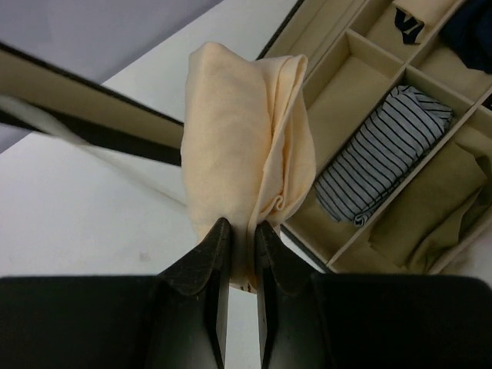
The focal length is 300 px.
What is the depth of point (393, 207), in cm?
24.4
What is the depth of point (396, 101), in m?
0.231
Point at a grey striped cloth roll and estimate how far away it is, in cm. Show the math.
Position in the image: (405, 126)
Edge pixels: (328, 212), (430, 97)
Span in pixels = √((430 - 328)² + (212 - 97)²) = 154 px
Real span ≈ 12.2 cm
Depth = focal length × real span / span in pixels = 300 × 12.2 / 154 = 23.8 cm
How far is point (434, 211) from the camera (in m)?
0.228
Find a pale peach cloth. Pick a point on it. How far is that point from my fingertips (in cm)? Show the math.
Where the fingertips would meet: at (238, 221), depth ≈ 14.9 cm
Pale peach cloth: at (248, 149), depth ≈ 13.0 cm
Ahead = object depth - fingertip depth = 13.0 - 14.9 = -1.9 cm
Right of the fingertips ≈ 0.5 cm
Down from the fingertips ≈ -3.3 cm
Total distance = √(ahead² + right² + down²) = √((-1.9)² + 0.5² + (-3.3)²) = 3.8 cm
